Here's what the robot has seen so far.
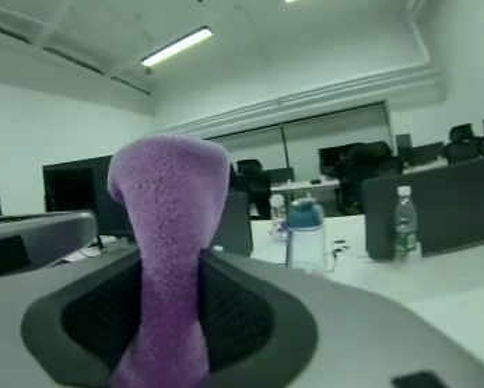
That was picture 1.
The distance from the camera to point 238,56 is 3.36 m.
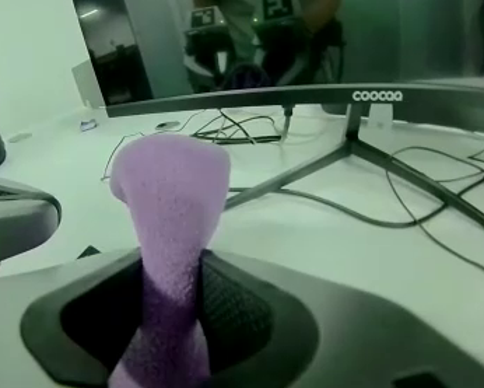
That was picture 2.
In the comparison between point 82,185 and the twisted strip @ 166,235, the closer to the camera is the twisted strip @ 166,235.
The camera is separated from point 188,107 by 0.21 m.
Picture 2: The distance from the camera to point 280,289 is 0.07 m.
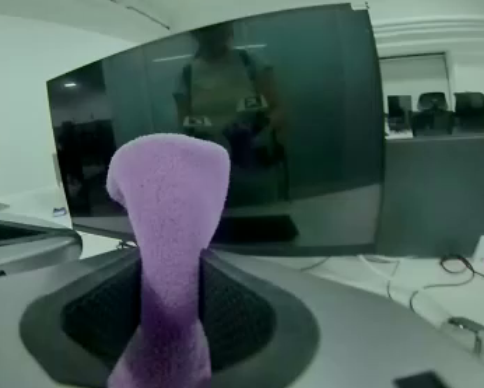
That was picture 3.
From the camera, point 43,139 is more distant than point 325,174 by 1.10 m.
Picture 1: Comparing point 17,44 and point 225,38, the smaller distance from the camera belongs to point 17,44.
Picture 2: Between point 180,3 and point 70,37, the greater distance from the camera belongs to point 70,37.
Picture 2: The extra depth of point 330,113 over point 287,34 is 0.25 m.
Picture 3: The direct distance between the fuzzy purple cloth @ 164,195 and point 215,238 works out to 0.28 m.
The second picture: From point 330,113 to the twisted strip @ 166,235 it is 0.40 m.
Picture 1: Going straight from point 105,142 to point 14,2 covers 2.63 m.
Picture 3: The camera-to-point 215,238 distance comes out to 0.37 m.
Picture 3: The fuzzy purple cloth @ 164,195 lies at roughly 0.10 m from the camera.
